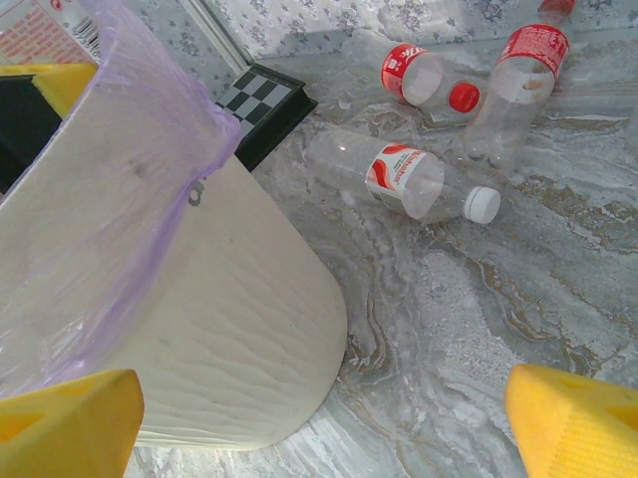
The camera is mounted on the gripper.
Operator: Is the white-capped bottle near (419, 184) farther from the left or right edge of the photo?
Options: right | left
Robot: left
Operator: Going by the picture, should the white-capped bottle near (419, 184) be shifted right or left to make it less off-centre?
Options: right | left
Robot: left
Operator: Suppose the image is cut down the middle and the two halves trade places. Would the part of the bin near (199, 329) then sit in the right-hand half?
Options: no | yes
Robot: yes
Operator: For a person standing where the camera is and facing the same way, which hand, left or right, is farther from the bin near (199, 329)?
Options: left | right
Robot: right
